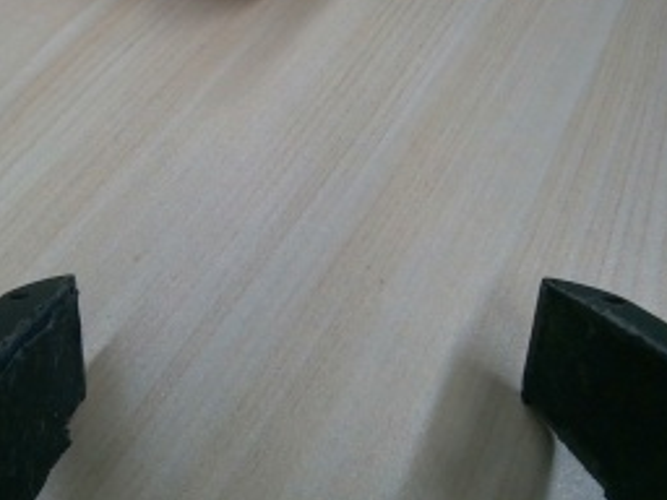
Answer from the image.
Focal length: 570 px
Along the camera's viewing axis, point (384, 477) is 9.7 centimeters out.
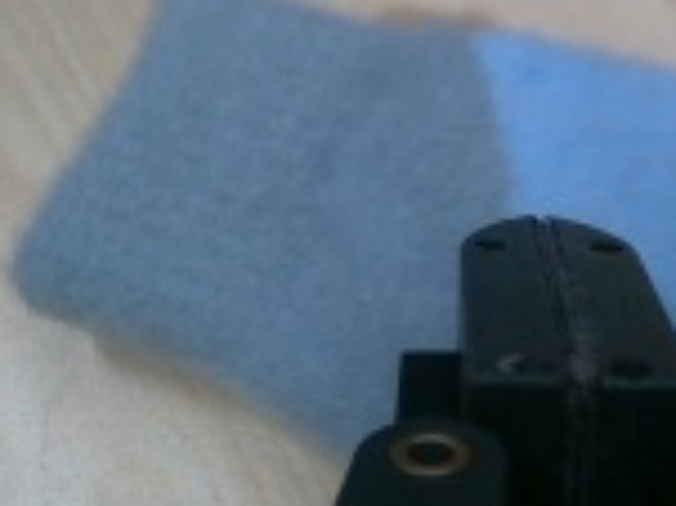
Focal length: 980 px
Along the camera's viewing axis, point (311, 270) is 12.1 centimeters out.
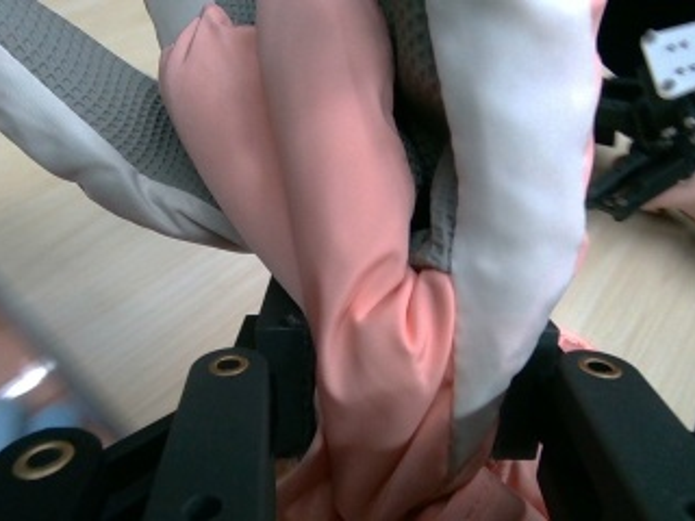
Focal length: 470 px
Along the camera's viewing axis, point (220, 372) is 7.0 centimeters out.
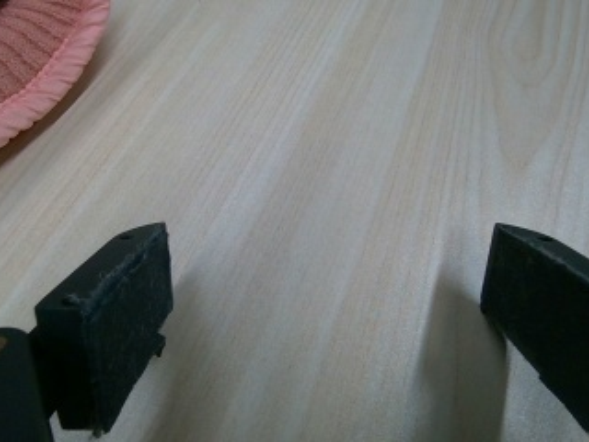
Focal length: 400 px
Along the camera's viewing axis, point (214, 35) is 15.2 centimeters out.
